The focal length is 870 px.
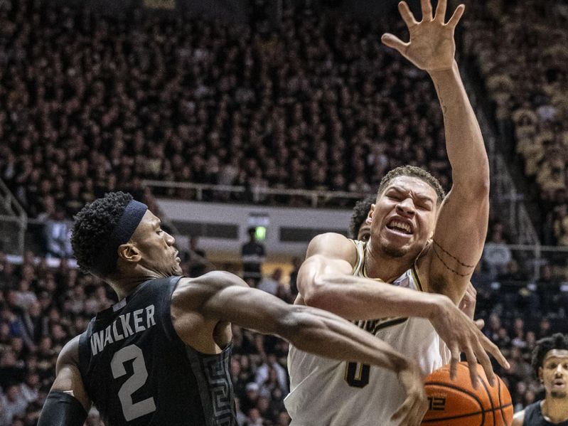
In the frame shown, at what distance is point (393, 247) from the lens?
353 centimetres

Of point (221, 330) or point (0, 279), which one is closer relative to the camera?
point (221, 330)

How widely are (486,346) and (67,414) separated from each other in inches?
61.0

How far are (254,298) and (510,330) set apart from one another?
10437 millimetres

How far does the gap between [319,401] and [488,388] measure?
0.67 metres

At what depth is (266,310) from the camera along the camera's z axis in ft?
8.96

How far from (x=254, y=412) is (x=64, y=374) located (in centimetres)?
763

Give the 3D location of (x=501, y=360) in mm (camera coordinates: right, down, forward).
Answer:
(754, 510, 3025)

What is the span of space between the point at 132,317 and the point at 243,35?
1796 centimetres

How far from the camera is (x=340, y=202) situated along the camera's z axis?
1639 cm

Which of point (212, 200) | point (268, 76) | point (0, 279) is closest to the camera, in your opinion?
point (0, 279)

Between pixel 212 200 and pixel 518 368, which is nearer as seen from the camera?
pixel 518 368

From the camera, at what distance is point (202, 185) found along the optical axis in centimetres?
1569

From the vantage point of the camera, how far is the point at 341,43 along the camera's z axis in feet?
68.7

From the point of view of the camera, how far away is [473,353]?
2883 mm

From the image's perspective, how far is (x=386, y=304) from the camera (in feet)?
9.75

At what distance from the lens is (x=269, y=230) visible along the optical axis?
16.5 meters

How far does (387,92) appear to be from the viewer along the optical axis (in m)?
19.5

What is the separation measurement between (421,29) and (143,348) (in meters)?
1.56

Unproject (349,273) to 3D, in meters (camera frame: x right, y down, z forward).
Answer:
(0.25, 0.23, 3.36)

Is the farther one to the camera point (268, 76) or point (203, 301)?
point (268, 76)

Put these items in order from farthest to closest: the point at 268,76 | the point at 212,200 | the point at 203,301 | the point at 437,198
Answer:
1. the point at 268,76
2. the point at 212,200
3. the point at 437,198
4. the point at 203,301

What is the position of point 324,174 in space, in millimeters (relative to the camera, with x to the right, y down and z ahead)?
(766, -725, 16500)
